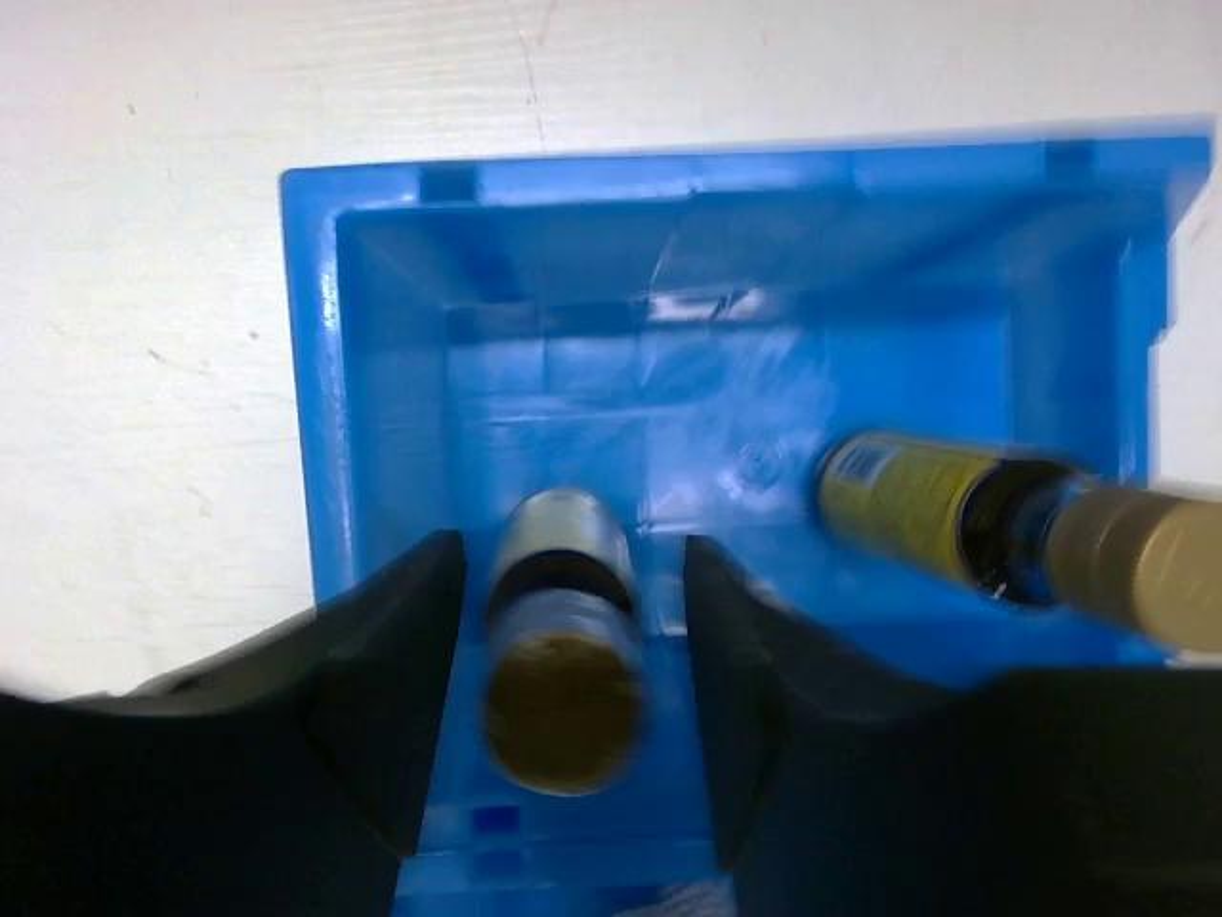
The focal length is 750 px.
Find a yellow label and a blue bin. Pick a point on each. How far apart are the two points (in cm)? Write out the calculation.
Yellow label: pixel (892, 491), depth ≈ 20.7 cm
Blue bin: pixel (652, 333), depth ≈ 26.9 cm
Gap across the image ≈ 8.3 cm
Depth gap = 26.9 - 20.7 = 6.2 cm
Distance = √(gap across the image² + depth gap²) = √(8.3² + 6.2²) = 10.4 cm
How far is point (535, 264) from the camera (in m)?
0.211
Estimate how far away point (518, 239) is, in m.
0.187
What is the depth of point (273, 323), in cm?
27.0
